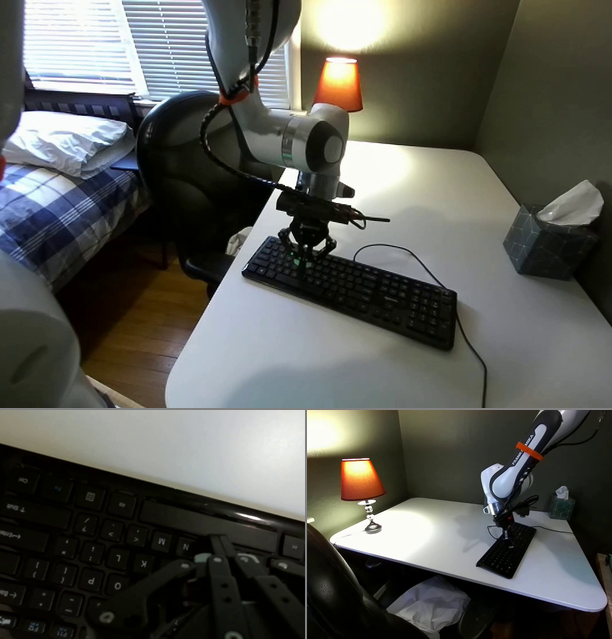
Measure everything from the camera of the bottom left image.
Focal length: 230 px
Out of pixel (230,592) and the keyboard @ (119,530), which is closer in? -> pixel (230,592)
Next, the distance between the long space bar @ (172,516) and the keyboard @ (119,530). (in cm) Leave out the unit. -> 4.1
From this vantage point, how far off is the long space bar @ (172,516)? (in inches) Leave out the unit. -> 7.0
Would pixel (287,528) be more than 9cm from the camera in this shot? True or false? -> True.
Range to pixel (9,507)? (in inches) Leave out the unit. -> 6.8
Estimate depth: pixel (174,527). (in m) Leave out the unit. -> 0.176
